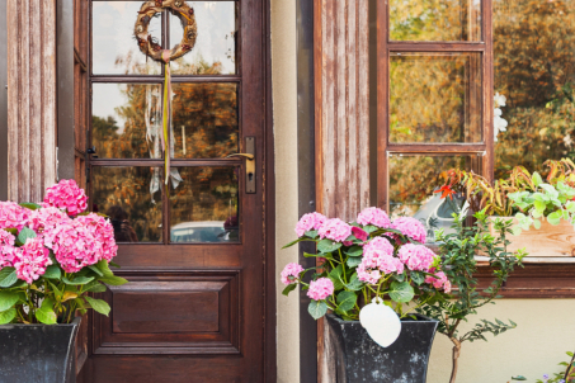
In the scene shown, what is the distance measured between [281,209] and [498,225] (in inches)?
45.5

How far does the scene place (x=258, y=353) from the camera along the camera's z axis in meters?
4.74

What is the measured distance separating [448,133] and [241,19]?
1.42 meters

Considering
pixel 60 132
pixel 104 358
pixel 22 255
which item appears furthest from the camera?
pixel 104 358

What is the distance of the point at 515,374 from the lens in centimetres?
403

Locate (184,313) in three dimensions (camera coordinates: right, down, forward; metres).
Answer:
(-0.58, 0.69, 4.65)

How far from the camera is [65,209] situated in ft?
10.7

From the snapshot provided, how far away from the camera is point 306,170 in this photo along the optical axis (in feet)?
12.4

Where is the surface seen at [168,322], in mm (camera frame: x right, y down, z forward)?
(-676, 741, 4639)

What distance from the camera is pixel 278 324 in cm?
449

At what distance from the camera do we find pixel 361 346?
133 inches

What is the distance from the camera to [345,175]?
366cm

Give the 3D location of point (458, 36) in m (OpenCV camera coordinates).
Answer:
(0.79, -0.74, 4.05)

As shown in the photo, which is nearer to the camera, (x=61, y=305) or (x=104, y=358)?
(x=61, y=305)

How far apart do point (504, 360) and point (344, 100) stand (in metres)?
1.42

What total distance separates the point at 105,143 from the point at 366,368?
2.02 meters

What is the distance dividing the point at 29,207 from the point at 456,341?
193cm

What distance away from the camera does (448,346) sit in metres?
3.99

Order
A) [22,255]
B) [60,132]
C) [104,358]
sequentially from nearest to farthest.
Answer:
1. [22,255]
2. [60,132]
3. [104,358]

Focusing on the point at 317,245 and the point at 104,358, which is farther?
the point at 104,358

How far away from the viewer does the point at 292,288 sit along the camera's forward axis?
135 inches

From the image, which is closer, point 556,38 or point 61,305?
point 61,305

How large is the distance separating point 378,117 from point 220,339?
5.34 feet
